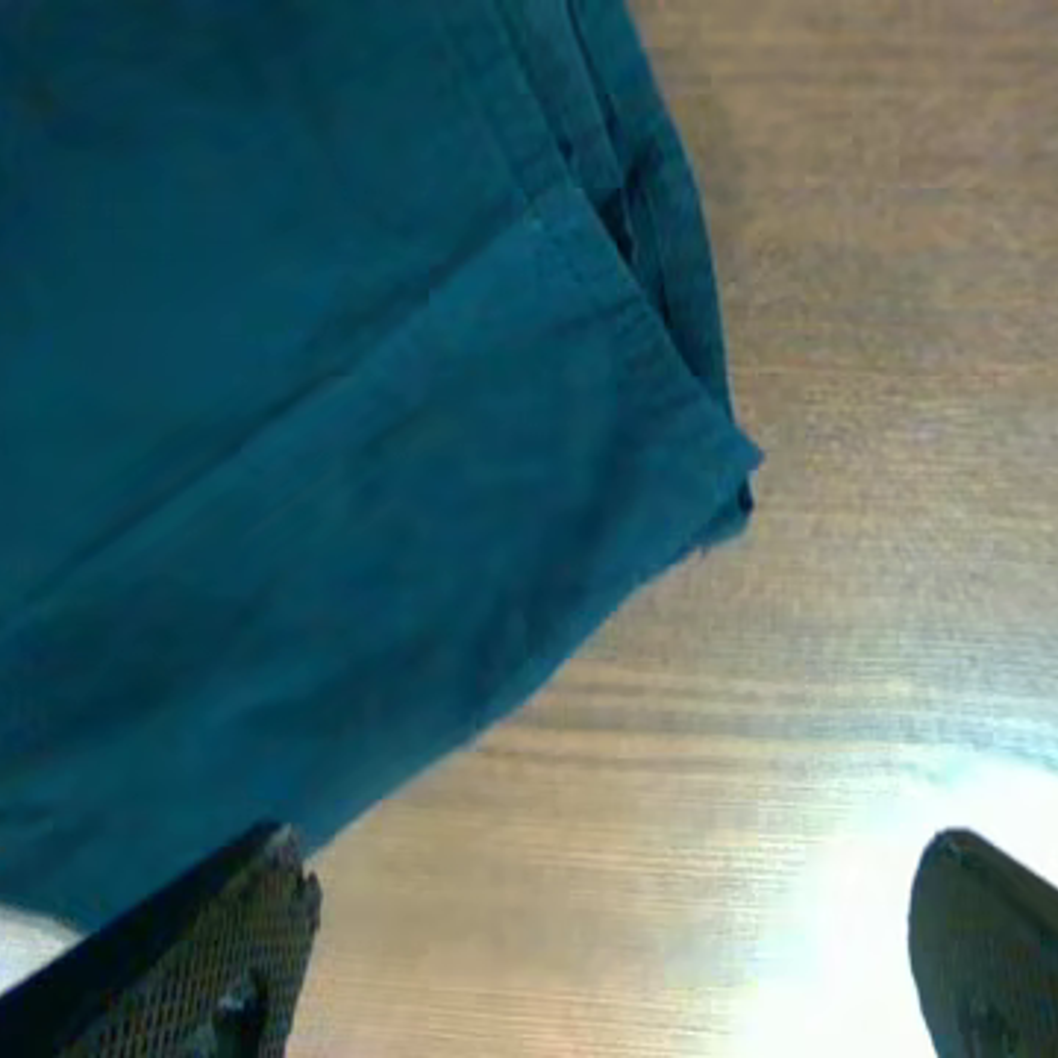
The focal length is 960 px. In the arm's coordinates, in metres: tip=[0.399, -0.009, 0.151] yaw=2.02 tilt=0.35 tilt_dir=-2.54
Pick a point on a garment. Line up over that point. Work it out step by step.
Garment: pixel (210, 436)
Where the gripper would land: (644, 608)
Error right in the picture: about -0.115 m
Error up in the picture: about 0.044 m
Picture right, in the arm's axes = (cos(yaw), sin(yaw)) = (cos(2.02), sin(2.02)) = (-0.434, 0.901)
Picture up, in the arm's axes = (-sin(yaw), cos(yaw)) = (-0.901, -0.434)
Move = error right * picture right + error up * picture up = -0.115 * (-0.434, 0.901) + 0.044 * (-0.901, -0.434) = (0.010, -0.123) m
New position = tip + move = (0.399, -0.009) + (0.010, -0.123) = (0.409, -0.132) m
Distance to move = sqrt(0.010^2 + (-0.123)^2) = 0.123 m
Lined up already (within 0.02 m)? 0.123 >= 0.02, so no
